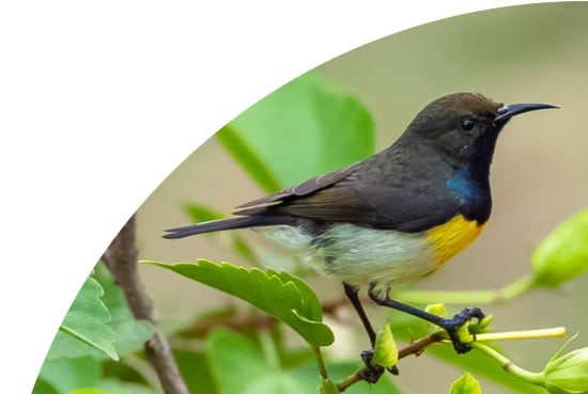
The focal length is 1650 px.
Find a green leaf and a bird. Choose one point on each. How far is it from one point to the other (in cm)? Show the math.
Green leaf: pixel (264, 294), depth ≈ 37.1 cm
Bird: pixel (391, 207), depth ≈ 43.8 cm
Difference across the image ≈ 3.8 cm
Depth difference = 43.8 - 37.1 = 6.7 cm
Total distance = sqrt(difference across the image^2 + depth difference^2) = sqrt(3.8^2 + 6.7^2) = 7.7 cm
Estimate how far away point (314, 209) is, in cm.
42.8
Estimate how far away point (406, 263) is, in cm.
43.0
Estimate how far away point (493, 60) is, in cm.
53.4
